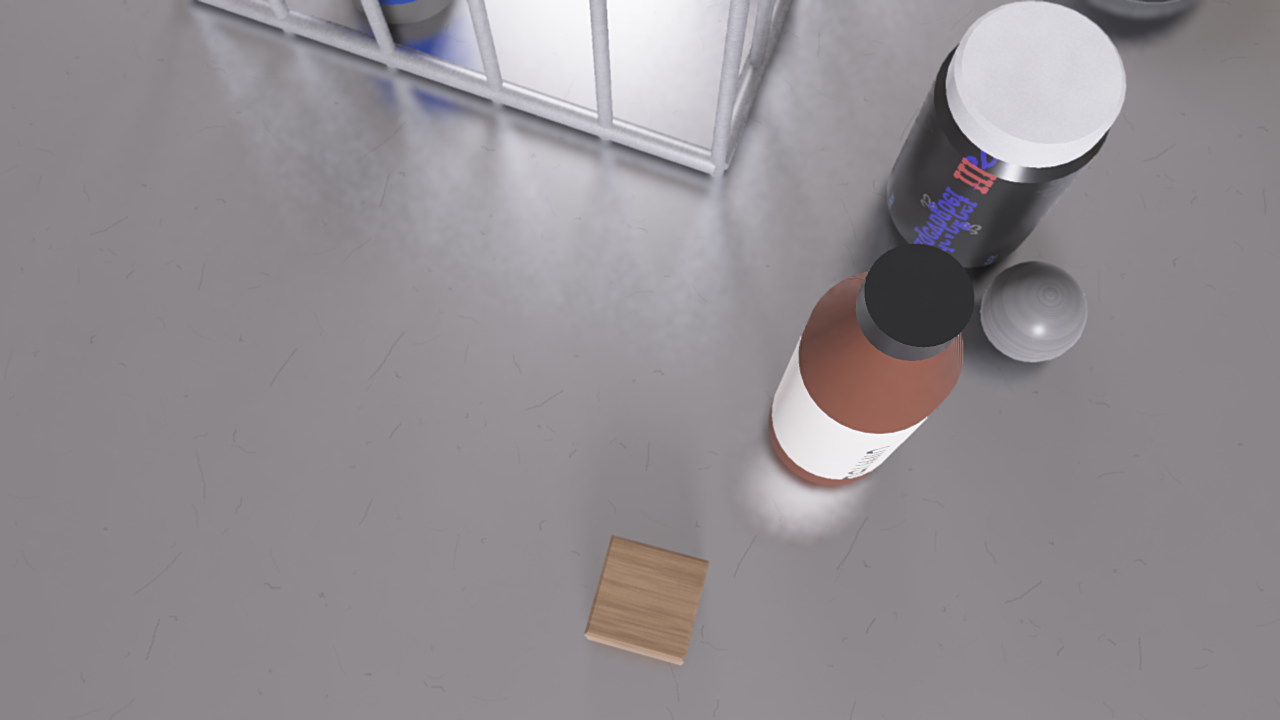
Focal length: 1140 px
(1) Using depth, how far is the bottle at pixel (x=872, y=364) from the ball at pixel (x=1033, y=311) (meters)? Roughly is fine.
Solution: 0.13 m
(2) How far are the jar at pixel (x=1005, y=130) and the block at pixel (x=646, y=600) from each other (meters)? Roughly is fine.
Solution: 0.20 m
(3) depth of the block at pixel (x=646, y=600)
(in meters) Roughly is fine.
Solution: 0.40 m
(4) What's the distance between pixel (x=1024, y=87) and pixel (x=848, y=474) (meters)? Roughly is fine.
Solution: 0.15 m
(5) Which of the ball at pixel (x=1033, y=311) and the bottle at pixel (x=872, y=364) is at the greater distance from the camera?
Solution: the ball
